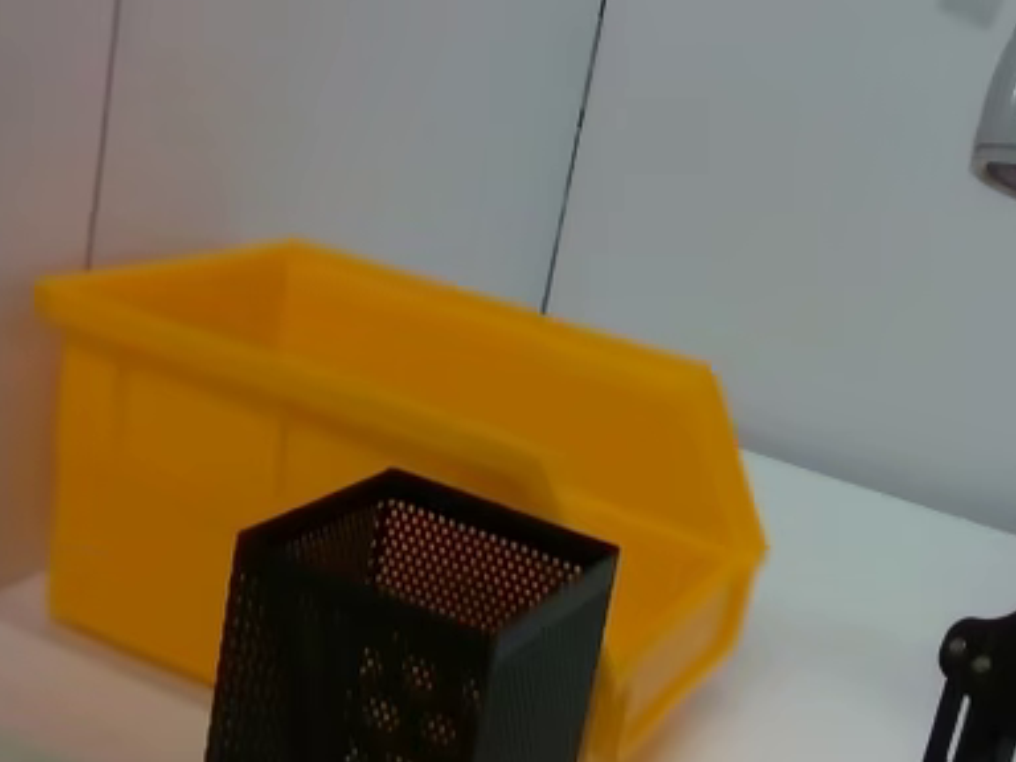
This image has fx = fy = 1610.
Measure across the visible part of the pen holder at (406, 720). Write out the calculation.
Actual span ~ 9.6 cm
Edge pixels: (215, 693), (577, 759)
Span in the image = sqrt((577 - 215)**2 + (759 - 693)**2) = 368 px
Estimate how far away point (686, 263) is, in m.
0.91
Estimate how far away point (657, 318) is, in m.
0.93
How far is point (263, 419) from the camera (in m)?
0.48
